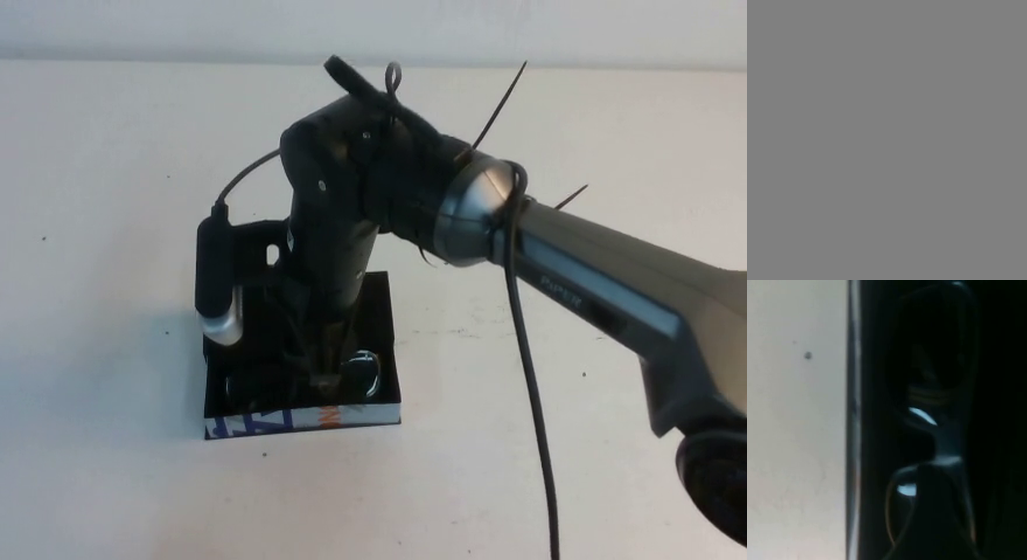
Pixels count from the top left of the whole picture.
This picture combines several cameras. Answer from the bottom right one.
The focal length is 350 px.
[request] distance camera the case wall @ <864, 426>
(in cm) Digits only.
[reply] 17.0
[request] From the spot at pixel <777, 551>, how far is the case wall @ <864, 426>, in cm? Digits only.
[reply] 8.7
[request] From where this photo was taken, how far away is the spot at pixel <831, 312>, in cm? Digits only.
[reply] 16.8
